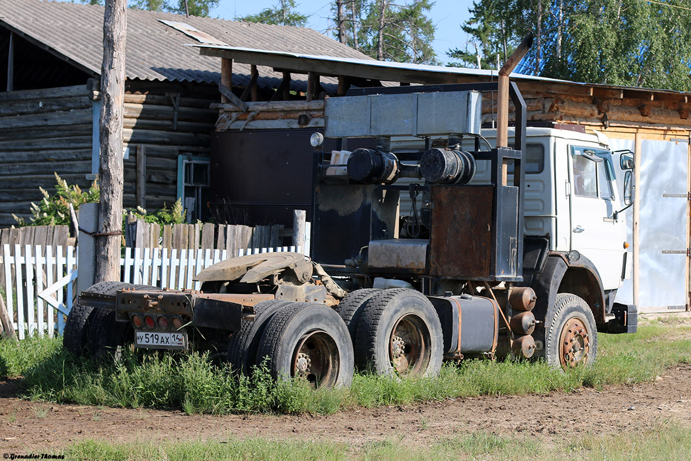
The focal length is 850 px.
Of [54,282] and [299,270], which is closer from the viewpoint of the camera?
[299,270]

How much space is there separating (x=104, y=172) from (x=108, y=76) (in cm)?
110

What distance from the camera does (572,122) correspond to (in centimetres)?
1428

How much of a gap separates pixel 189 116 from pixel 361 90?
10.3m

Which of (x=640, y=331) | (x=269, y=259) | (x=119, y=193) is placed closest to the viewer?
(x=269, y=259)

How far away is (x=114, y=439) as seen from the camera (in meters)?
5.62

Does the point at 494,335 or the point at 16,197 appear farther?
the point at 16,197

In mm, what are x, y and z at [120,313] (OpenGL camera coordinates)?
(-1874, -693, -7090)

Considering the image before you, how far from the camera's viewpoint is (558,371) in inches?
344

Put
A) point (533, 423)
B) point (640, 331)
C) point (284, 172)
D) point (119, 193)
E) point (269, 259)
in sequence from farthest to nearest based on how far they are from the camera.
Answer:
point (284, 172) > point (640, 331) > point (119, 193) > point (269, 259) > point (533, 423)

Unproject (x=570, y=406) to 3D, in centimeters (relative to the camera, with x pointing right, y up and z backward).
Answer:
(204, -159, -771)

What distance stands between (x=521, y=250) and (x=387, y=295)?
1848mm

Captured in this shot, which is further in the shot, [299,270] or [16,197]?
[16,197]

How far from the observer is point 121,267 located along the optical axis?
11.0 metres

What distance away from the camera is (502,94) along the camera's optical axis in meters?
8.54

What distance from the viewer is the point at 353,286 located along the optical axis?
9.13 m

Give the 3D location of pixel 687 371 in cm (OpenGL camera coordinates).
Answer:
(418, -172, -1041)

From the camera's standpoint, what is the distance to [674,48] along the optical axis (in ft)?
107

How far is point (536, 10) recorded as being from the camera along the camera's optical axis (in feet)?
115

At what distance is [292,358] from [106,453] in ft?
6.51

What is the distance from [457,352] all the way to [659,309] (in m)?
8.10

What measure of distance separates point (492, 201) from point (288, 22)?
42264 mm

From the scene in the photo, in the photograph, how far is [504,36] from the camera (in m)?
37.8
